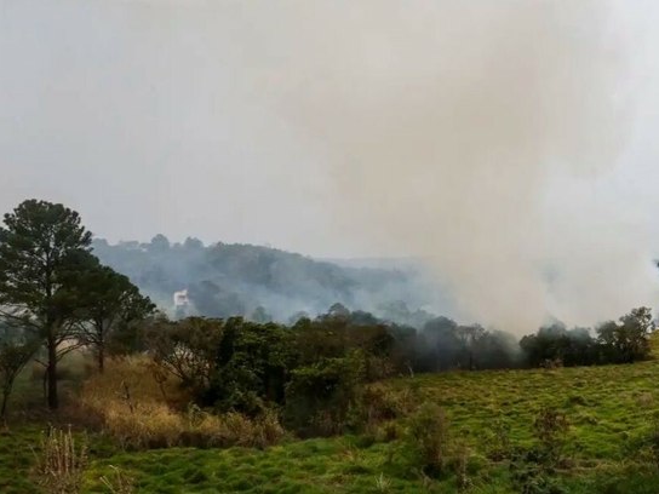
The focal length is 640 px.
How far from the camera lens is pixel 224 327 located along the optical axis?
23.5 metres

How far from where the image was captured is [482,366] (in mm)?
36365

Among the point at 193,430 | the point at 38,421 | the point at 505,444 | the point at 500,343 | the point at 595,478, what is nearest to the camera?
the point at 595,478

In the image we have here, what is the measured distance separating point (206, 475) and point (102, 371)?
15006 millimetres

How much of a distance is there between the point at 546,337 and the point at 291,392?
70.5 feet

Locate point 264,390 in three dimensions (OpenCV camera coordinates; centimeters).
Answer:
(-226, 500, 2234)

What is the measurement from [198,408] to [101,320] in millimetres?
7309

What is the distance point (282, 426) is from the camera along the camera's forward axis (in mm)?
18657

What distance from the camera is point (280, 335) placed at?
24.2m

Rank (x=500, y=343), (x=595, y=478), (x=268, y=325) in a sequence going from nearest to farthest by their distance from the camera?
(x=595, y=478), (x=268, y=325), (x=500, y=343)

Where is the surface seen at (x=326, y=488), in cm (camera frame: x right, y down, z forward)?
(-6, 442, 1178)

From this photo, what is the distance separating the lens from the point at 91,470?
1374cm

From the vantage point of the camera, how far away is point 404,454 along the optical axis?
1309 centimetres

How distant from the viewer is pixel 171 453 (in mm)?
15443

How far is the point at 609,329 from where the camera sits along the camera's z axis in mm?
35764

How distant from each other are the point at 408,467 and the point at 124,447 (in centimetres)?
806

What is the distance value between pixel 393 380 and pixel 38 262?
16348 mm

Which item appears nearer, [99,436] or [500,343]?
[99,436]

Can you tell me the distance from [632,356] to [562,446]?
2383 centimetres

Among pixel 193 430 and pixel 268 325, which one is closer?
pixel 193 430

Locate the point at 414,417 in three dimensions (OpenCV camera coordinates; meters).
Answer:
(1.70, 3.39, 12.88)

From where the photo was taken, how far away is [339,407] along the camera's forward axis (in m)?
18.6

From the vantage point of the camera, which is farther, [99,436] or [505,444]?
[99,436]
